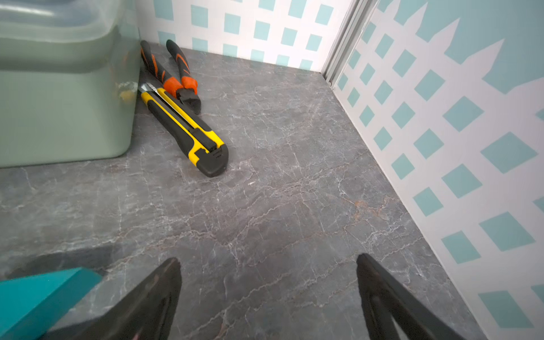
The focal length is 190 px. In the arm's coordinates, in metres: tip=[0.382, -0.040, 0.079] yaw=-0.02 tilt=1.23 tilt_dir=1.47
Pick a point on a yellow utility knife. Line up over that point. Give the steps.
Yellow utility knife: pixel (185, 126)
Where the gripper would land: (248, 300)
Error right in the picture ≈ -0.085 m
Error up in the picture ≈ 0.142 m
Picture right, in the arm's axes = (cos(yaw), sin(yaw)) = (cos(-0.02), sin(-0.02)) = (1.000, -0.020)
Picture up, in the arm's axes = (-sin(yaw), cos(yaw)) = (0.020, 1.000)
Move = error right · picture right + error up · picture up = -0.085 · (1.000, -0.020) + 0.142 · (0.020, 1.000) = (-0.082, 0.144) m
Target = tip + move = (0.382, -0.040) + (-0.082, 0.144) = (0.300, 0.104) m
Distance to move = √((-0.082)² + 0.144²) = 0.166 m
Lined up before moving (within 0.02 m)? 0.166 ≥ 0.02, so no
